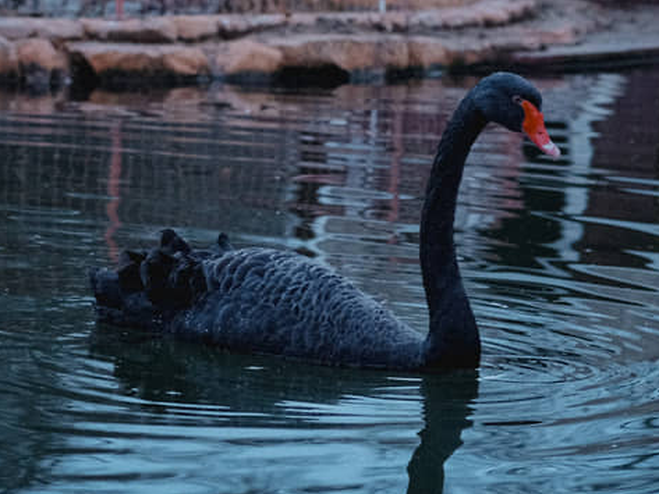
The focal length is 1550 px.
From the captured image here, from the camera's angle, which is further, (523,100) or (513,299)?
(513,299)

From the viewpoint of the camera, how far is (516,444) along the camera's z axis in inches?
151

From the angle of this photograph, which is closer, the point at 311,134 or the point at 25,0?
the point at 311,134

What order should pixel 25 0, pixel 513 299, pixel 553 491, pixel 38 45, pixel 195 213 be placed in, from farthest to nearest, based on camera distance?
pixel 25 0 > pixel 38 45 > pixel 195 213 > pixel 513 299 > pixel 553 491

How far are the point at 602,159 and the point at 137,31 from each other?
3866 mm

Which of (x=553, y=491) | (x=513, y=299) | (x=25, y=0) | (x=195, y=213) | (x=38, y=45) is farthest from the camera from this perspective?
(x=25, y=0)

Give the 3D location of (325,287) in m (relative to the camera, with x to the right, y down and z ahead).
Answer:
(-0.01, 0.12, 4.60)

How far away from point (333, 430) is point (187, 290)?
1.01 metres

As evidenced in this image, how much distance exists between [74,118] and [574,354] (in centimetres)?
497

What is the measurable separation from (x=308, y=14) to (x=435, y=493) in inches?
344

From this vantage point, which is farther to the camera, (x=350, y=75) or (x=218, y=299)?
(x=350, y=75)

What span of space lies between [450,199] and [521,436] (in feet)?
2.76

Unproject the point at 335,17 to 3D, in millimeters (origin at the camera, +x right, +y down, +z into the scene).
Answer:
(43, -1775, 11947)

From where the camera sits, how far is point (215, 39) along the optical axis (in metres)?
11.4

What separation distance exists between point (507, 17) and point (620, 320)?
8.51 meters

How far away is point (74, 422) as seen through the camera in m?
3.90

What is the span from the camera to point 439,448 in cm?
382

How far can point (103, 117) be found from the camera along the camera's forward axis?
29.9 ft

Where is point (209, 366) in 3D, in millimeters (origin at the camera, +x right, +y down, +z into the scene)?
(-349, 349, 4529)

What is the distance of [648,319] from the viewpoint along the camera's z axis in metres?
5.08

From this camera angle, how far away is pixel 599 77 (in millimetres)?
12554

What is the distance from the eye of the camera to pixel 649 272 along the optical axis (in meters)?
5.76

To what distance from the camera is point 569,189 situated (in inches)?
296
